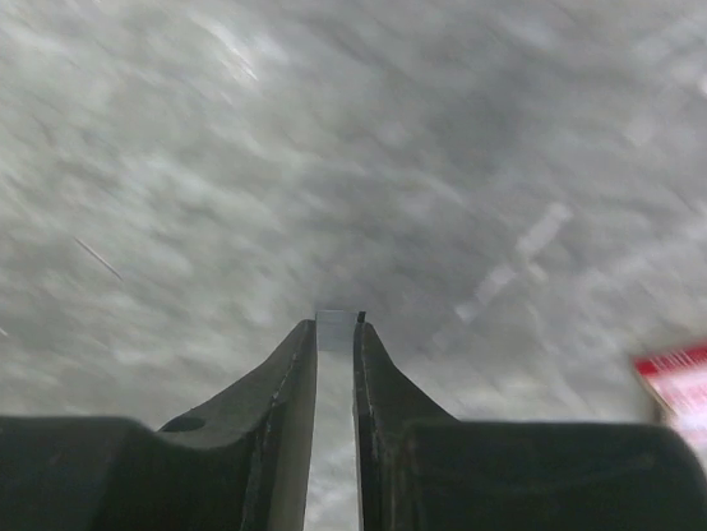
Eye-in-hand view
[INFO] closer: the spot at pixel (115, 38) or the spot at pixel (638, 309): spot at pixel (115, 38)
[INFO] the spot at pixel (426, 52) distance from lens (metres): 0.11
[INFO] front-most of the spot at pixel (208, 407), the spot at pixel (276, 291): spot at pixel (208, 407)
